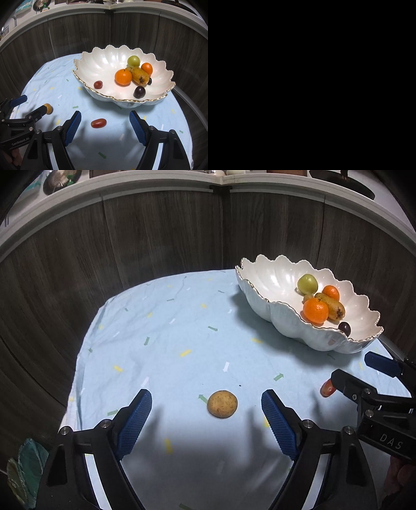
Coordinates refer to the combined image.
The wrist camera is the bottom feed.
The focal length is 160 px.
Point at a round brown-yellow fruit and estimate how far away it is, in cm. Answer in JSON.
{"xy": [222, 403], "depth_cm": 13.4}
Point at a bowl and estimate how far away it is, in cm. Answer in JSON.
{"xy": [262, 285], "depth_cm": 29.6}
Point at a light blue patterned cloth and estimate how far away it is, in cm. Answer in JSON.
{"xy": [169, 327], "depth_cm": 23.8}
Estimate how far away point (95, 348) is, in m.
0.205
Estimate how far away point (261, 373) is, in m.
0.177
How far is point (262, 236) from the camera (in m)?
0.437
